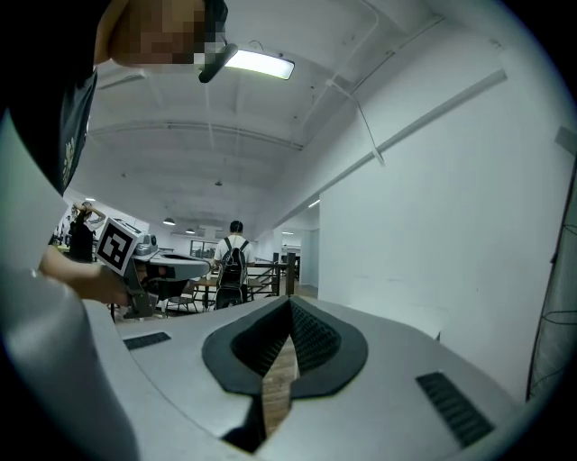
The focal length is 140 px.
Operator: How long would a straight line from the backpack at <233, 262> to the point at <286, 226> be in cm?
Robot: 389 centimeters
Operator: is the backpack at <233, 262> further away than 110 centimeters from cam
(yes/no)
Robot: yes
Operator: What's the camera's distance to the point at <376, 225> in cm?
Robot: 106 centimeters
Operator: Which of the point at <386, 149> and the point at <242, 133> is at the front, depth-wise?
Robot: the point at <386, 149>
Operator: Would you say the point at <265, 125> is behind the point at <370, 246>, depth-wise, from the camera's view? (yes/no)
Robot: yes
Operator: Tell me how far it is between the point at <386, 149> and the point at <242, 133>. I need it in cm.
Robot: 250 centimeters
